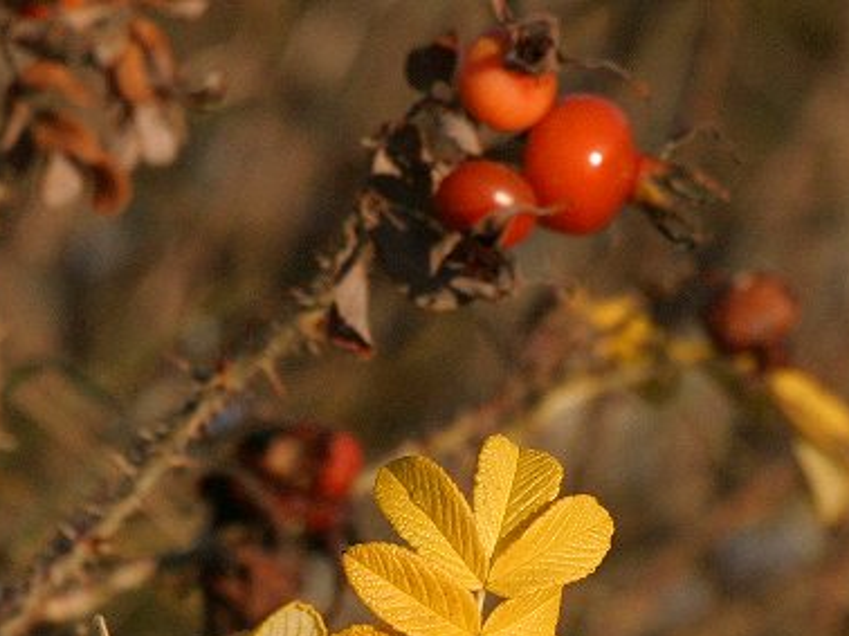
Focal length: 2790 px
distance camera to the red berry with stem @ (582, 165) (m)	0.525
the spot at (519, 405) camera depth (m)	0.626
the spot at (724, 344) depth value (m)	0.619
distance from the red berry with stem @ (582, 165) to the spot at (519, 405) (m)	0.108
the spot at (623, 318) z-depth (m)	0.625
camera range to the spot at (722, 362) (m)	0.623
